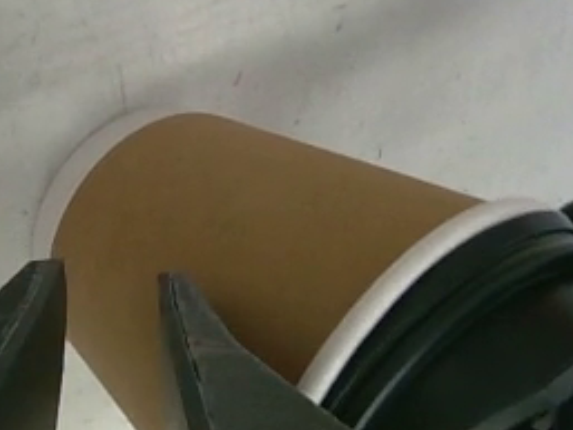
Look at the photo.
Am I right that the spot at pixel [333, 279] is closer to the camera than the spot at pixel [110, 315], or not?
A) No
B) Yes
B
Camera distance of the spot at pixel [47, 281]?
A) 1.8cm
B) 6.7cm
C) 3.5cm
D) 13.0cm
D
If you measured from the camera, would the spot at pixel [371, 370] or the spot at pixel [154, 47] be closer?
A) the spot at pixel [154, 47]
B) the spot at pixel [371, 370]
B
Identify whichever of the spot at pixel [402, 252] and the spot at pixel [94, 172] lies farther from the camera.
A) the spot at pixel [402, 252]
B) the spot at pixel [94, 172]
B
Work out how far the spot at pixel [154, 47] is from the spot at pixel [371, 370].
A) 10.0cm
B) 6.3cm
A
